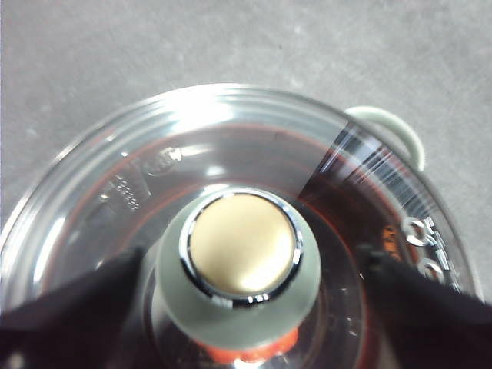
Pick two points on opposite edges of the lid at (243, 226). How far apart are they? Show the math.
Real span ≈ 24.7 cm
Opposite edges: (6, 226), (450, 226)
Apparent span = 450 - 6 = 444 px
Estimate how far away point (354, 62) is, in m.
0.437
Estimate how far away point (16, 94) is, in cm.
39.5
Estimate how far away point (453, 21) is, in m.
0.481
